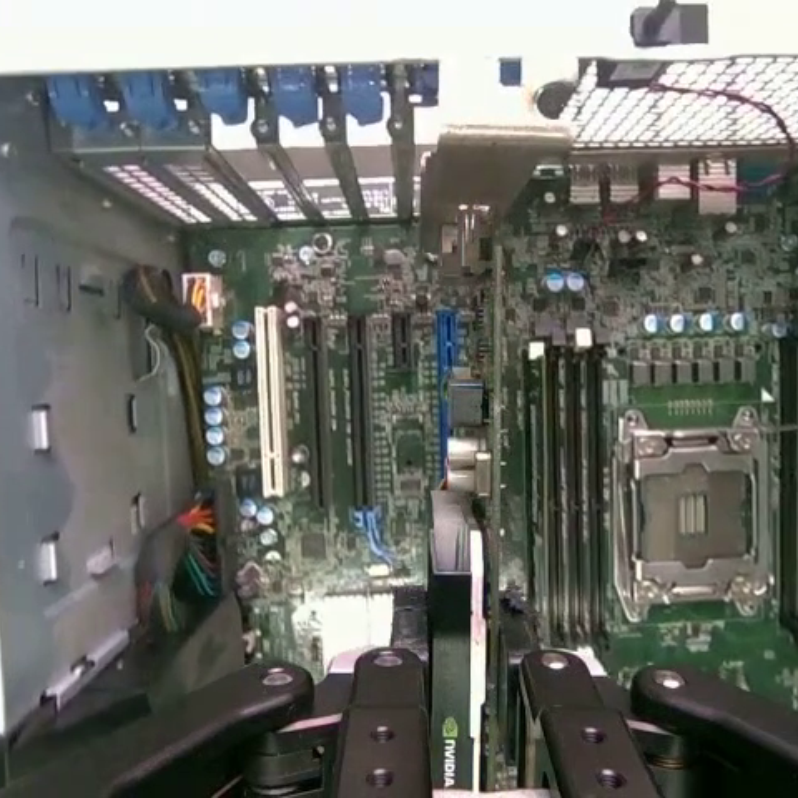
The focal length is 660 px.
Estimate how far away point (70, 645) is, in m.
0.20
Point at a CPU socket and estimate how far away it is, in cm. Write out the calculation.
Position in the image: (690, 522)
Edge pixels: (688, 429), (693, 600)
Span in the image = sqrt((693 - 688)^2 + (600 - 429)^2) = 171 px
Actual span: about 8.3 cm
Distance from the camera = focal length * actual span / span in the image = 660 * 8.3 / 171 = 32.0 cm
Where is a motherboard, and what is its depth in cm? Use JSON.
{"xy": [665, 353], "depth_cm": 31.2}
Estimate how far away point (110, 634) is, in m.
0.23
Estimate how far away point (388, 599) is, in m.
0.31
